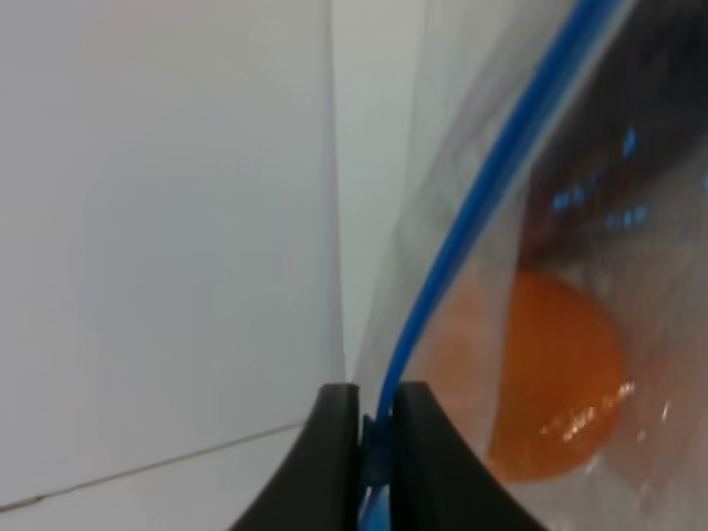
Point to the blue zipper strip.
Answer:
(457, 232)

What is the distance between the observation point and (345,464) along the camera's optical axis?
0.093 m

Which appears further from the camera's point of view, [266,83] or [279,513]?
[266,83]

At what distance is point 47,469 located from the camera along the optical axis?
422 mm

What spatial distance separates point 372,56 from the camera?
0.339 m

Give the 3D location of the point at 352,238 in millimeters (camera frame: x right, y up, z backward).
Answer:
(-4, 18, -384)

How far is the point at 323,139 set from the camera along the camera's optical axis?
0.383 meters

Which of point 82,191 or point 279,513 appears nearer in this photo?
point 279,513

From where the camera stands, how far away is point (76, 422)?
1.372 feet

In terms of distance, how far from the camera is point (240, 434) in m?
0.444

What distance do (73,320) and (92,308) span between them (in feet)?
0.044

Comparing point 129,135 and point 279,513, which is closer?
point 279,513

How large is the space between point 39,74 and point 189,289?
13.6 centimetres

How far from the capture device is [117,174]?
14.52 inches

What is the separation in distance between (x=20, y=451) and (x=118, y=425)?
0.058 meters

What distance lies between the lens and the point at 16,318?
0.385 meters

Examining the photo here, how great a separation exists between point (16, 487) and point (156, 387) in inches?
4.22

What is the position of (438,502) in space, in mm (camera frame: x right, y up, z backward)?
(10, -29, -83)
